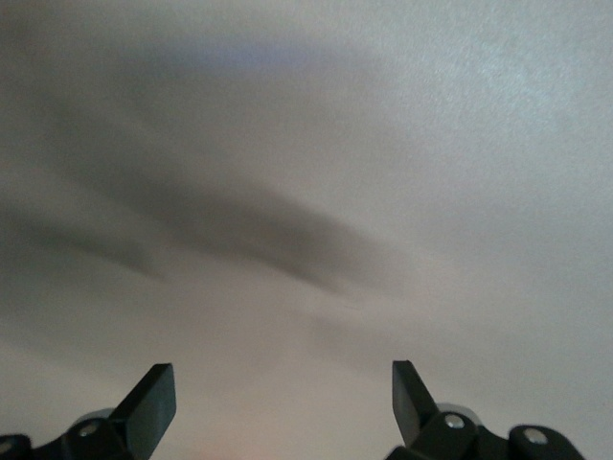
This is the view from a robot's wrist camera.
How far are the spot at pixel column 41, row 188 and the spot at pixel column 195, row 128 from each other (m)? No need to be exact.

approx 0.10 m

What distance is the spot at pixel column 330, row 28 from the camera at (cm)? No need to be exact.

The spot at pixel column 330, row 28 sits about 17 cm away.

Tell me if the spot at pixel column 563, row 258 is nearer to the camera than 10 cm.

Nope.

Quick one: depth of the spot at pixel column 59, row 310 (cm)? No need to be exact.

The depth is 25 cm.

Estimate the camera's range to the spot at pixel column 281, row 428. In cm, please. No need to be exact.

The camera is 28 cm from the spot at pixel column 281, row 428.

